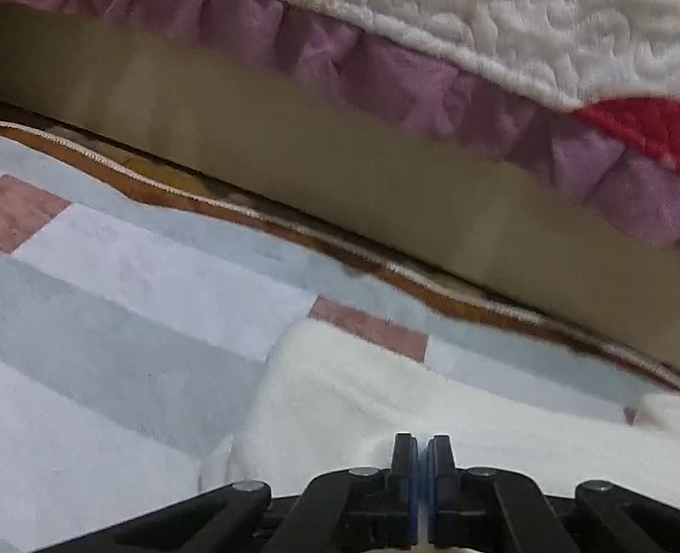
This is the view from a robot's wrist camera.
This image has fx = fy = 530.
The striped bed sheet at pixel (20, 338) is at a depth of 8.7 inches.
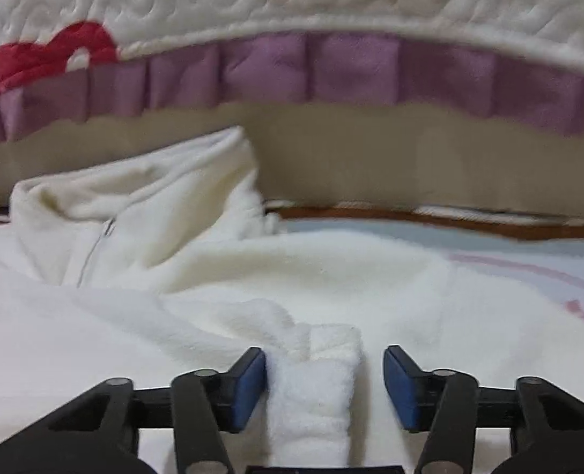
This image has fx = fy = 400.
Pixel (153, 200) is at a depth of 9.7 inches.
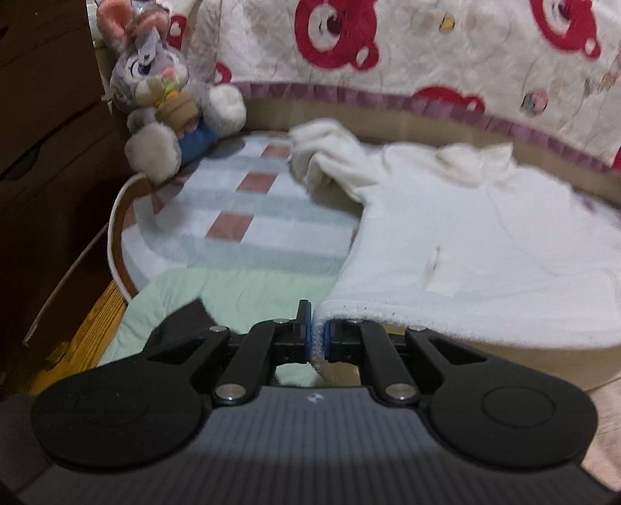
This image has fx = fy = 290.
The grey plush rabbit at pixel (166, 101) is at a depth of 18.9 inches.
